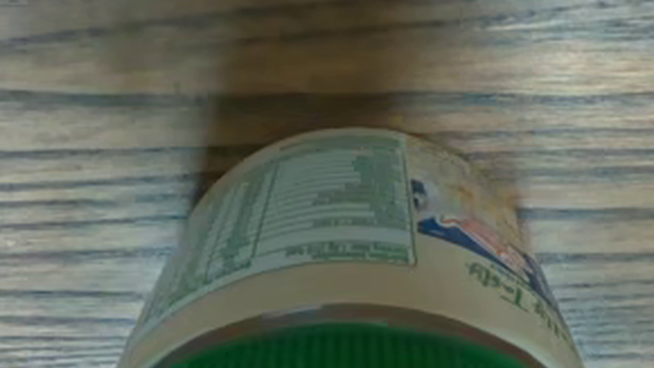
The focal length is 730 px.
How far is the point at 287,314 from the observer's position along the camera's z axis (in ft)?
0.26

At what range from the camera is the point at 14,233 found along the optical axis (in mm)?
143

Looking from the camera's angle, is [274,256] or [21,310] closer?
[274,256]

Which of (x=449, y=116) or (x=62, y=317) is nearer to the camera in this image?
(x=449, y=116)

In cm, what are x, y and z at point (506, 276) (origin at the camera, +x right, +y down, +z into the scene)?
(2.4, 1.2, 9.5)

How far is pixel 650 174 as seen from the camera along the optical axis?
0.13 meters

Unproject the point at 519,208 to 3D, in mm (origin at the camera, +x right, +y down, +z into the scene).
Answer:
(37, 5, 137)

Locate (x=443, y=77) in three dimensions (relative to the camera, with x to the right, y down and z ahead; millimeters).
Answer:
(21, -19, 127)

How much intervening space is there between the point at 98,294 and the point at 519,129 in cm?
8.8

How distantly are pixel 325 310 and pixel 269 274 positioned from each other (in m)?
0.01

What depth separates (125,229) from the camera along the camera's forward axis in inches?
5.60

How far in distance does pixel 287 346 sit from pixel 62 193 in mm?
79

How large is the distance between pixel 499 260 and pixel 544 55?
0.146 feet

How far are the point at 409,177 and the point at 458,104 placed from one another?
25 mm

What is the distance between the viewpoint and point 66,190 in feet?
0.46

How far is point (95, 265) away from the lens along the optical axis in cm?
14.6

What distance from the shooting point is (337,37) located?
125mm

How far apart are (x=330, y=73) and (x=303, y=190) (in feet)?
0.10

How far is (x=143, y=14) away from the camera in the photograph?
0.12 m

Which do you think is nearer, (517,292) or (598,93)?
(517,292)

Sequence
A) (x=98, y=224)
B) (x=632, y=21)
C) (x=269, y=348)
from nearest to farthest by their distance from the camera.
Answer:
(x=269, y=348) < (x=632, y=21) < (x=98, y=224)

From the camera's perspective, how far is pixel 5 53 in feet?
0.42

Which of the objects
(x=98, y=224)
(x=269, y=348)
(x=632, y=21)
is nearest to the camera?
(x=269, y=348)
